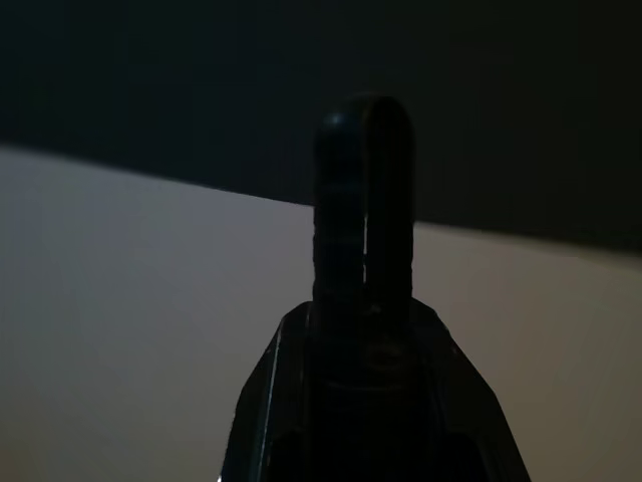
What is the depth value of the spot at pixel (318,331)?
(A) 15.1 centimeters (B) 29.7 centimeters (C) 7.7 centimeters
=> C
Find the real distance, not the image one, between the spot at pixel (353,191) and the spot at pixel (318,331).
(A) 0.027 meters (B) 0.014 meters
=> A
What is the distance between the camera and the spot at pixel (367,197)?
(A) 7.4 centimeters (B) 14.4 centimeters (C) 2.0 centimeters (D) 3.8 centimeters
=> A
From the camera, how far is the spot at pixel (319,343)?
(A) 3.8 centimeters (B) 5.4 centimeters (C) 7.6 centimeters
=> C
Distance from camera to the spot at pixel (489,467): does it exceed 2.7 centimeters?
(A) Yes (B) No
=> A
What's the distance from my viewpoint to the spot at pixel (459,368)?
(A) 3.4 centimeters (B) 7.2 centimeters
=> B
